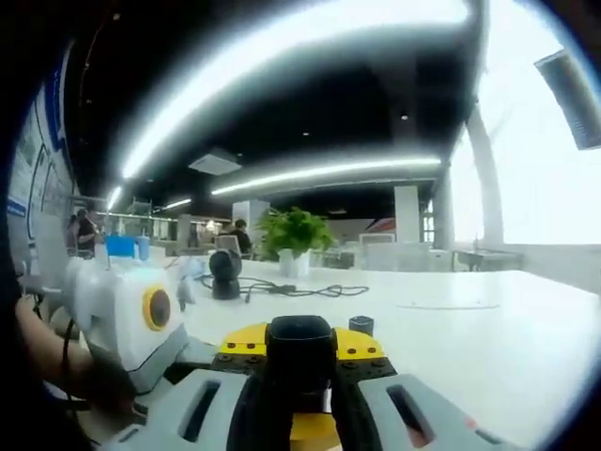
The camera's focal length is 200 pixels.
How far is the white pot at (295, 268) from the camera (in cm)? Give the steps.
Physical size ~ 13.4 cm
Opposite edges: (280, 263), (309, 263)
Apparent size = 309 - 280 = 29 px
Distance = focal length * physical size / apparent size = 200 * 13.4 / 29 = 92.4 cm
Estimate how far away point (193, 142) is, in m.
2.81
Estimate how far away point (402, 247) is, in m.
1.27
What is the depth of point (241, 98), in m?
1.99
